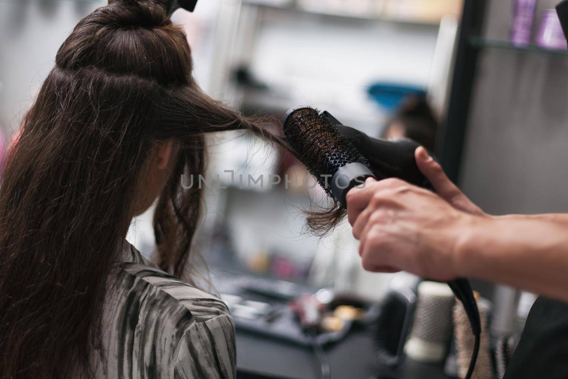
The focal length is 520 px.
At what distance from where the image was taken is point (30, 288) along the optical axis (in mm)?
617

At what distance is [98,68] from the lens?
0.63 metres

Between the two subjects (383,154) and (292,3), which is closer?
(383,154)

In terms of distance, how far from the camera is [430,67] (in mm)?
2078

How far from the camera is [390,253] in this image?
431 millimetres

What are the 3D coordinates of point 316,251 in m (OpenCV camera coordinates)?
(0.13, 0.25, 2.09)

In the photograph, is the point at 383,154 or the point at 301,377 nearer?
the point at 383,154

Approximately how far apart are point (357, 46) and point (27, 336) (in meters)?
1.85

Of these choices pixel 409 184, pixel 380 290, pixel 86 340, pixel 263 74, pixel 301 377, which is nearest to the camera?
pixel 409 184

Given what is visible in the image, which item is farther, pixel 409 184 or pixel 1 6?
pixel 1 6

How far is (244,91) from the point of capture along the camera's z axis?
217cm

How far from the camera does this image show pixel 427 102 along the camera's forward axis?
192 cm

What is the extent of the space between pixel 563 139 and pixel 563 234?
1165 millimetres

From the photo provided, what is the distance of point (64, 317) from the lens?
60 centimetres

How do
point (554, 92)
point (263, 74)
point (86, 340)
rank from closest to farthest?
point (86, 340) → point (554, 92) → point (263, 74)

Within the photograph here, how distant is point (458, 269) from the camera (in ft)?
1.29

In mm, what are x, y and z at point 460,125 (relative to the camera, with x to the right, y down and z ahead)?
(465, -169, 1380)

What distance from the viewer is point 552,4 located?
4.31 feet

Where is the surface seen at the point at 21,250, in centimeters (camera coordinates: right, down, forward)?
(-32, 7, 62)

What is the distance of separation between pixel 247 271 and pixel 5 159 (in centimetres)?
156

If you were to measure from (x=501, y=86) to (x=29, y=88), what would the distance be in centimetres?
137

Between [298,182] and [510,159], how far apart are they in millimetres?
882

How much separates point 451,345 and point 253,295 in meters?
0.55
